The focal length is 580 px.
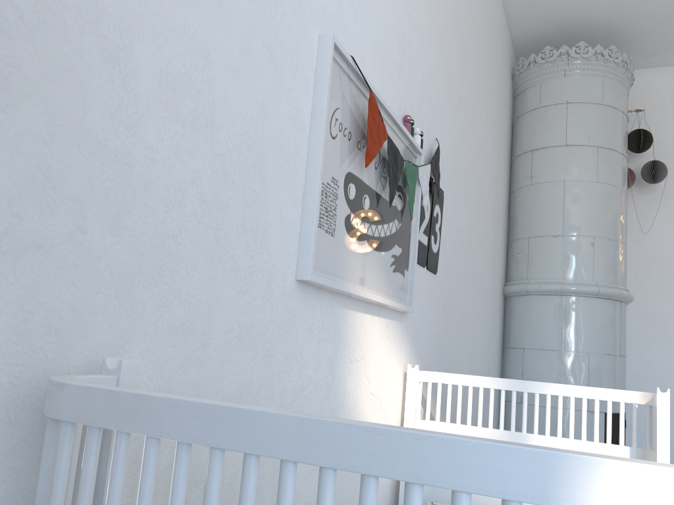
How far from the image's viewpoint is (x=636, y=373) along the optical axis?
3712 mm

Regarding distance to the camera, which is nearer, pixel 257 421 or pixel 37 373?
pixel 257 421

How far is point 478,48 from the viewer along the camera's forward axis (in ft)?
8.99

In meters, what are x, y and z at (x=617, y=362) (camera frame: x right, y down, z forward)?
(1.59, 0.60, 3.31)

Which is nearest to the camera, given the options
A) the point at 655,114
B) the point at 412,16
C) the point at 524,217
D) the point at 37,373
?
the point at 37,373

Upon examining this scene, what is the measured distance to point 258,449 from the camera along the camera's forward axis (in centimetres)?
42

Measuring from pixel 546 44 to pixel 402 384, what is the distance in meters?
2.98

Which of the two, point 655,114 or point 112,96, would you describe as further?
point 655,114

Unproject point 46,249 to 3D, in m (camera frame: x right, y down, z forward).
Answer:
(-0.29, -0.01, 0.59)

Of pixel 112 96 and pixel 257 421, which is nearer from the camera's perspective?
pixel 257 421

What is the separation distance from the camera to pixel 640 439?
3641mm

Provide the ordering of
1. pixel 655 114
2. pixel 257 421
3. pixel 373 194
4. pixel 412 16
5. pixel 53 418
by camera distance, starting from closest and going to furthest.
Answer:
pixel 257 421
pixel 53 418
pixel 373 194
pixel 412 16
pixel 655 114

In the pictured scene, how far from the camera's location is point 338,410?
128 centimetres

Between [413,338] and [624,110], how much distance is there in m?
2.61

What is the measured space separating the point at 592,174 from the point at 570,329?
36.2 inches

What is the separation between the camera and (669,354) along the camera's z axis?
12.0 feet

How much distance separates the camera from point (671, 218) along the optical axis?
3786 millimetres

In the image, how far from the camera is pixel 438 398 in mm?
1746

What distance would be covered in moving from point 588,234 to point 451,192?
149 centimetres

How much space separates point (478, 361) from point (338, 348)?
1.79 meters

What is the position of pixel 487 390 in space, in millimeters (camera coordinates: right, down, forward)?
(811, 721, 3148)

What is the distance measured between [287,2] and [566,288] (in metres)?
2.72

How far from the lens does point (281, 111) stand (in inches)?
40.3
